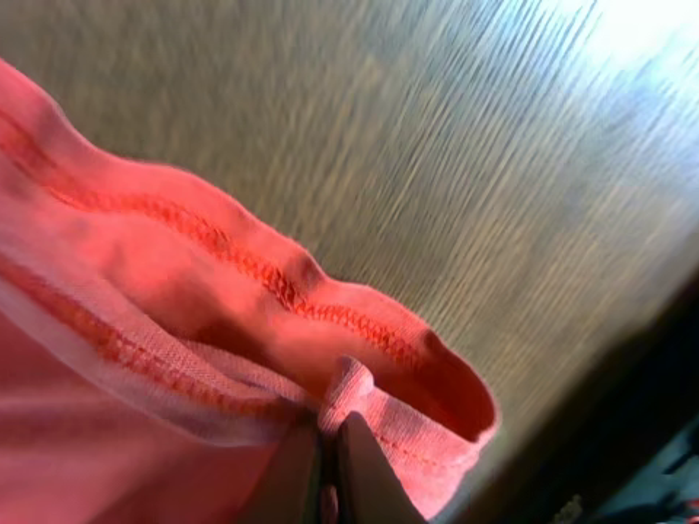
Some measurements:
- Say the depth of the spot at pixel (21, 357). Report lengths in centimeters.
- 11 centimeters
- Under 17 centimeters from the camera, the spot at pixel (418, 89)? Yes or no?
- yes
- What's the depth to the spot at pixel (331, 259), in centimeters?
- 13 centimeters
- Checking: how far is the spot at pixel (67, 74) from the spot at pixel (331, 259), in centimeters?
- 7 centimeters
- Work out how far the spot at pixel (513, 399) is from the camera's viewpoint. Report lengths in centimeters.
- 18 centimeters
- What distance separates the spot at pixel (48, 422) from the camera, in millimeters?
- 125 millimeters
